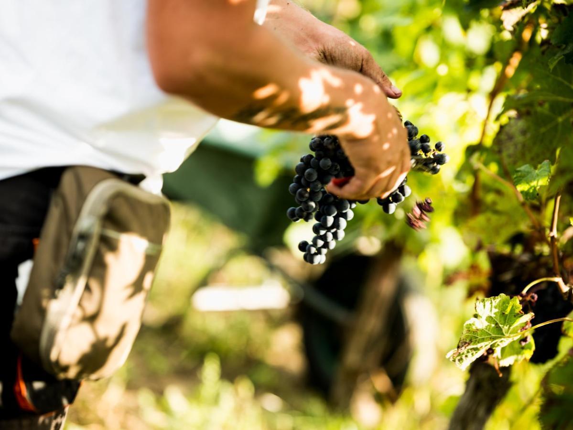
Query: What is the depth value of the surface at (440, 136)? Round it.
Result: 140 cm.
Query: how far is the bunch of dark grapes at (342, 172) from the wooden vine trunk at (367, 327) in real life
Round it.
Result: Around 122 cm, point to point.
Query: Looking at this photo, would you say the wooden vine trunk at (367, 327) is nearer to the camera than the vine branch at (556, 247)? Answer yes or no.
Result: no
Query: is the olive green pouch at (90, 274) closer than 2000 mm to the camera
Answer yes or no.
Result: yes
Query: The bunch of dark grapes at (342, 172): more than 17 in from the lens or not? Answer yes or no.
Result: yes
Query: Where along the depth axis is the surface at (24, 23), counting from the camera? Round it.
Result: The surface at (24, 23) sits about 87 cm away.
